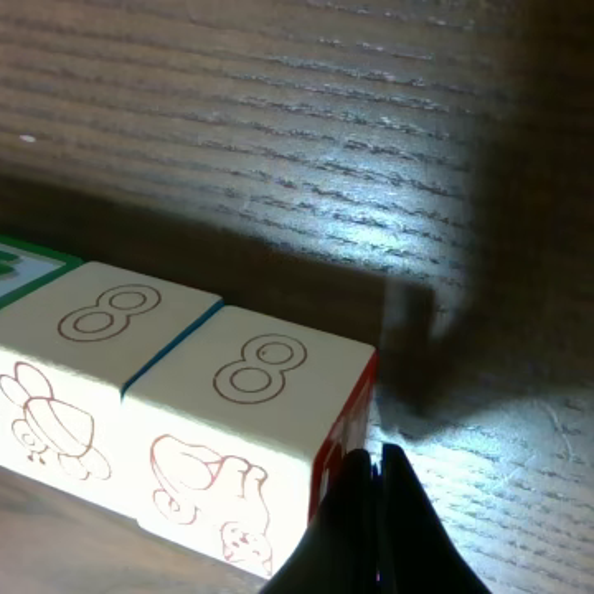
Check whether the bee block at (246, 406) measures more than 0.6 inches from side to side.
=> yes
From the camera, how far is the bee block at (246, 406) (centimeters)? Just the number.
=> 8.3
